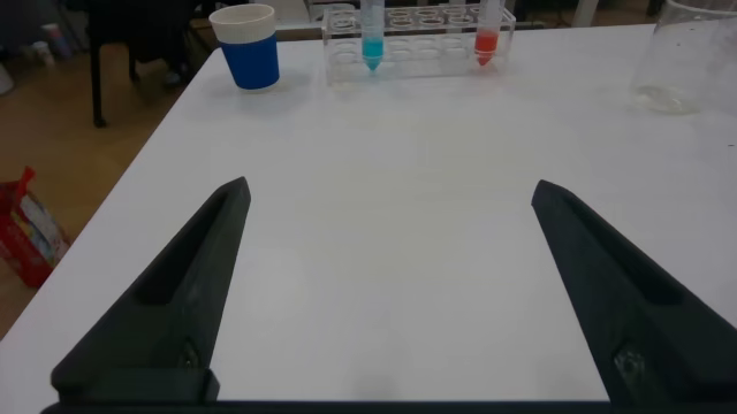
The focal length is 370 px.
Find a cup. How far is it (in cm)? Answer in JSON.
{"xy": [259, 62], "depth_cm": 45.5}
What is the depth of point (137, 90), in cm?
216.2
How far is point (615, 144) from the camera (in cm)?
37.4
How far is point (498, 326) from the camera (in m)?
0.237
